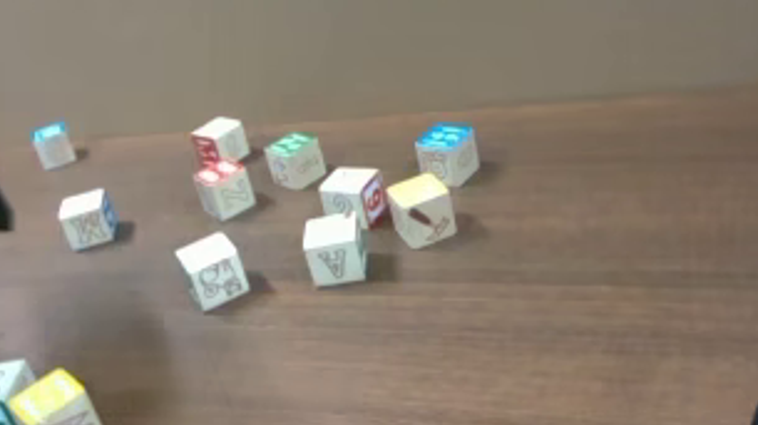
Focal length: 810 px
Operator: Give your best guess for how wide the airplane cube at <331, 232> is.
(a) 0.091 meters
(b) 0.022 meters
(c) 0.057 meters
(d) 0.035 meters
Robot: d
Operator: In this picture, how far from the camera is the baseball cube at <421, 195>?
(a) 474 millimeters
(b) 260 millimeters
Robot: a
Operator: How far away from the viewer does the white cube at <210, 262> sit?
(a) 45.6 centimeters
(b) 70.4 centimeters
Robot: a
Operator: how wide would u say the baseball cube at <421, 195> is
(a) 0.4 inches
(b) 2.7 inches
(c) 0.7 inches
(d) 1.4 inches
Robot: d
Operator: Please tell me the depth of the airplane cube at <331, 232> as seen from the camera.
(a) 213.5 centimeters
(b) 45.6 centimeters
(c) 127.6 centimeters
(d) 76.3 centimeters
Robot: b
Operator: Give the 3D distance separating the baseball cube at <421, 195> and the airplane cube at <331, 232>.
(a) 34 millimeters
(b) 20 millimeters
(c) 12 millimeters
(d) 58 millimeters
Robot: d
